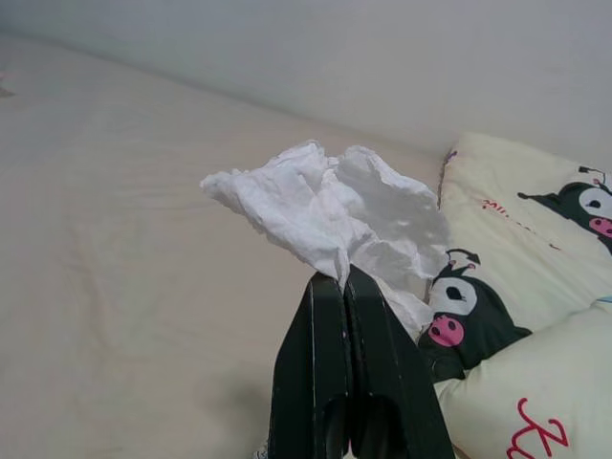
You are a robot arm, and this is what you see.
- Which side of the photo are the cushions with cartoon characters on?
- The right side
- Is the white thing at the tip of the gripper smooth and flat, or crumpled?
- Crumpled
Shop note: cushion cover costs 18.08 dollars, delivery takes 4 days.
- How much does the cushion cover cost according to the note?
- 18.08 dollars
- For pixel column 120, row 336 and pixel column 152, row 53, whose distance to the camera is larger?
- Pixel column 152, row 53
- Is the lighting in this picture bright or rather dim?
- Rather dim
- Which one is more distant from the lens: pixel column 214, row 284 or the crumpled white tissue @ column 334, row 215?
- Pixel column 214, row 284
